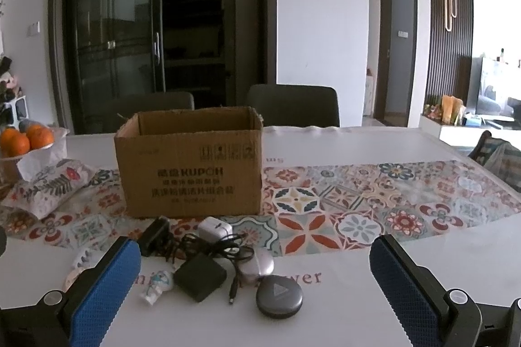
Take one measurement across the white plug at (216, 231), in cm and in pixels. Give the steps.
True size: about 4.4 cm
Opposite edges: (198, 224), (228, 236)
Size in the image = sqrt((228 - 198)^2 + (236 - 224)^2) = 32 px
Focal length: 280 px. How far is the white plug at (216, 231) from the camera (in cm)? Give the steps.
Depth = focal length * true size / size in the image = 280 * 4.4 / 32 = 38.5 cm
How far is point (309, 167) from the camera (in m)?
0.629
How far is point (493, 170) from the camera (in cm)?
59.3
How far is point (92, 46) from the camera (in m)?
1.573
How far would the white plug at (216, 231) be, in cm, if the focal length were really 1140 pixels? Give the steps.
Depth = focal length * true size / size in the image = 1140 * 4.4 / 32 = 156.8 cm
